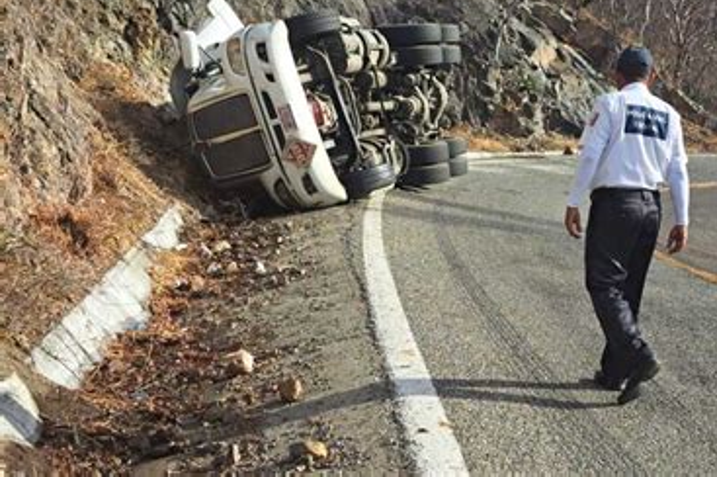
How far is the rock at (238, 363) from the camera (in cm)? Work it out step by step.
Opposite edges: (227, 361), (255, 361)
True size ≈ 13.4 cm
Apparent size = 255 − 227 = 28 px
Focal length ≈ 980 px
Depth = focal length × true size / apparent size = 980 × 13.4 / 28 = 469.0 cm
